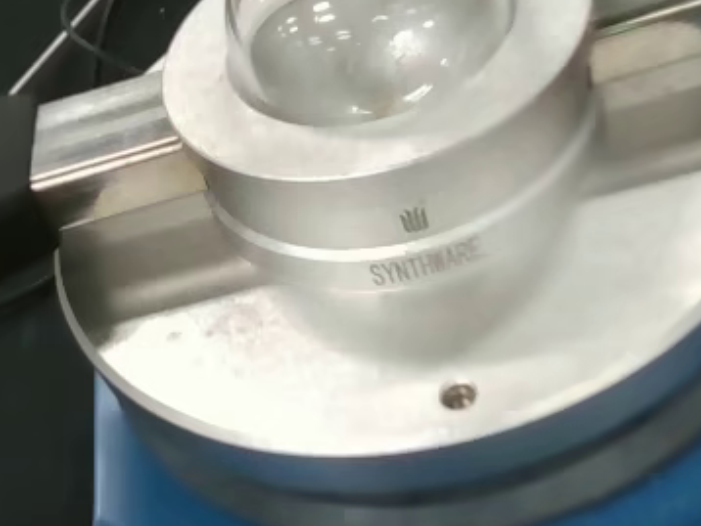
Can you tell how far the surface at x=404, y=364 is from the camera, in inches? About 8.0 in.
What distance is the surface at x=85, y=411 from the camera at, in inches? About 13.1 in.
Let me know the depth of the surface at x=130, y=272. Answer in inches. About 9.0 in.
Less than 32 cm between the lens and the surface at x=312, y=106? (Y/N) Y.
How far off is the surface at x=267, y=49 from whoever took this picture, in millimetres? About 208 mm.
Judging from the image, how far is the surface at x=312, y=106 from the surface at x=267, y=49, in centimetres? About 1.4 cm.
